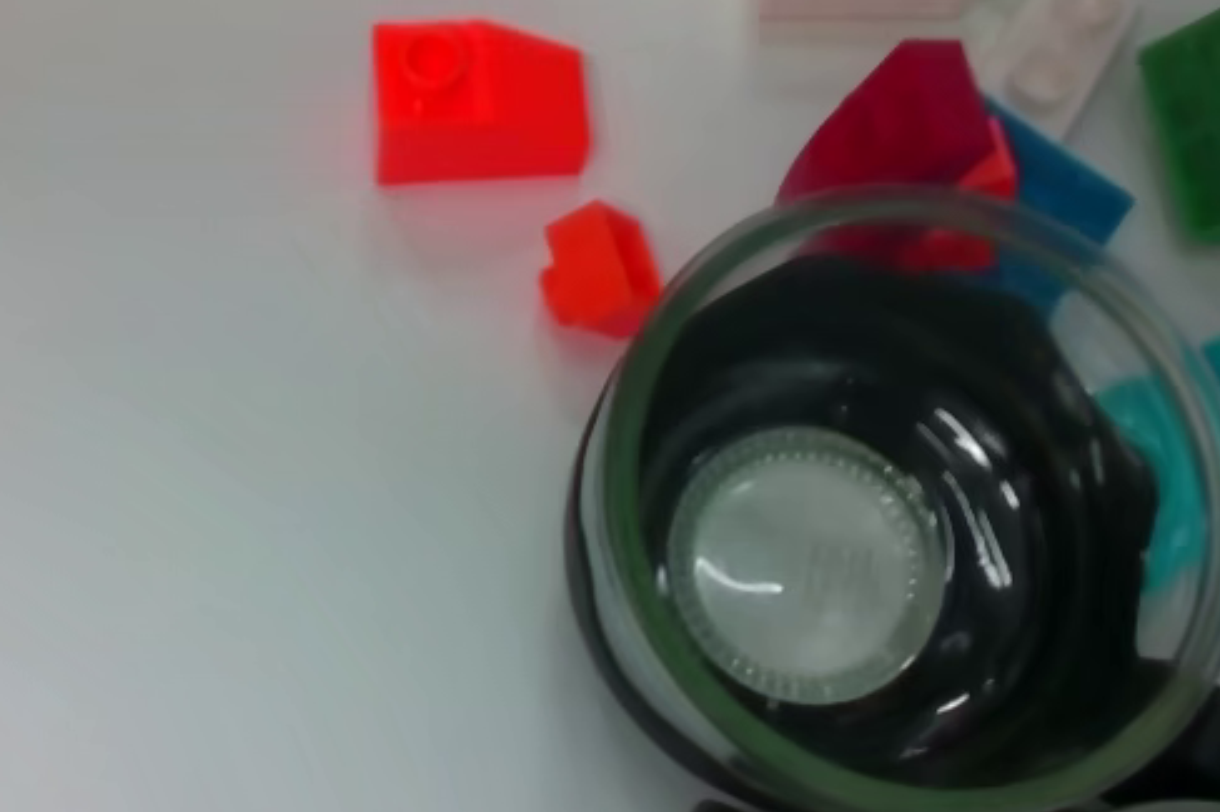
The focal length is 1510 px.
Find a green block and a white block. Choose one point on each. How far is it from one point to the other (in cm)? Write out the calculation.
Green block: at (1193, 66), depth ≈ 23.1 cm
White block: at (1043, 68), depth ≈ 23.6 cm
Gap in the image plane ≈ 2.1 cm
Depth gap = 23.6 - 23.1 = 0.5 cm
Total distance = sqrt(gap in the image plane^2 + depth gap^2) = sqrt(2.1^2 + 0.5^2) = 2.2 cm
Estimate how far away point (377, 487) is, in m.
0.22
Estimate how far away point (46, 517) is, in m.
0.21
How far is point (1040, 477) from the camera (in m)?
0.20
